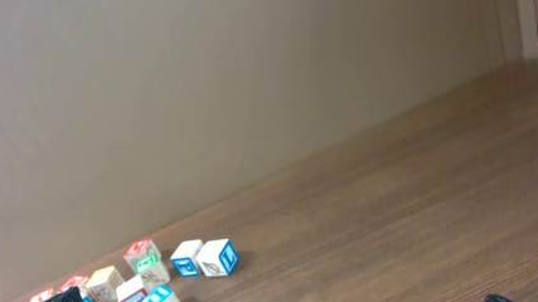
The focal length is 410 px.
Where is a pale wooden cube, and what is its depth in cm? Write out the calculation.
Pixel: (218, 258)
Edges: (198, 260), (237, 256)
Apparent size = √((237 − 198)² + (260 − 256)²) = 39 px
Physical size ≈ 4.3 cm
Distance from the camera = focal length × physical size ÷ apparent size = 410 × 4.3 ÷ 39 = 45.2 cm
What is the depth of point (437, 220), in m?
0.403
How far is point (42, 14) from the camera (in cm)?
51.5
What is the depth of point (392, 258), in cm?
38.1
